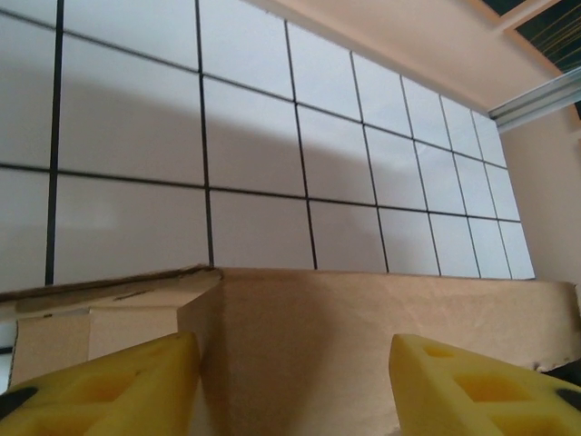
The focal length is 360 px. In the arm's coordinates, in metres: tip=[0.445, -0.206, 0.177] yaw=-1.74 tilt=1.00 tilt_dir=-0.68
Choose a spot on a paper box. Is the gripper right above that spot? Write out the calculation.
Paper box: at (363, 336)
Going straight down, the gripper lands at: (294, 350)
Error right in the picture ≈ 0.024 m
Error up in the picture ≈ 0.004 m
Picture right, in the arm's axes = (cos(yaw), sin(yaw)) = (cos(-1.74), sin(-1.74)) = (-0.168, -0.986)
Picture up, in the arm's axes = (-sin(yaw), cos(yaw)) = (0.986, -0.168)
Move = error right × picture right + error up × picture up = 0.024 × (-0.168, -0.986) + 0.004 × (0.986, -0.168) = (0.000, -0.024) m
New position = tip + move = (0.445, -0.206) + (0.000, -0.024) = (0.445, -0.230) m
Length of the move = √(0.000² + (-0.024)²) = 0.024 m
Lined up (within 0.02 m)? 0.024 ≥ 0.02, so no
